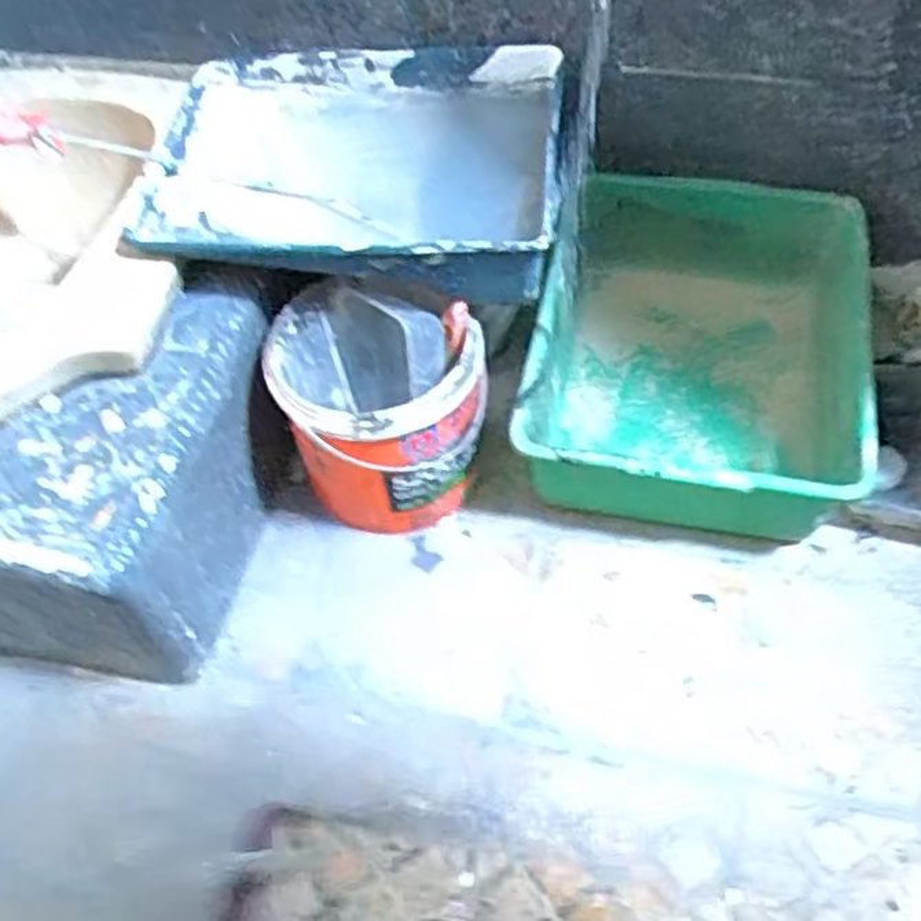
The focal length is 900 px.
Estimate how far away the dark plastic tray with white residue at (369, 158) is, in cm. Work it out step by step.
Endpoints: (142, 188), (557, 207)
Real span ≈ 38.2 cm
Span in the image = √((557 − 142)² + (207 − 188)²) = 415 px
Distance from the camera = focal length × real span / span in the image = 900 × 38.2 / 415 = 82.8 cm
